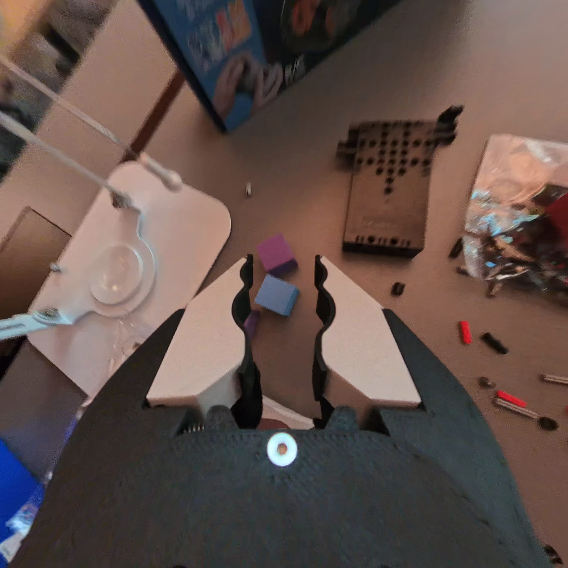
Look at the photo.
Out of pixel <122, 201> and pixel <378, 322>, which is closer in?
Pixel <378, 322>, I think.

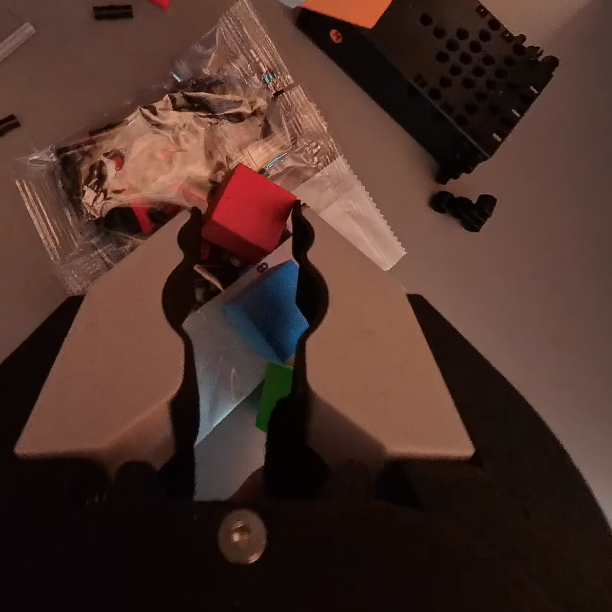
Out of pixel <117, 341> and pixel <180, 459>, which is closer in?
Pixel <117, 341>, I think.

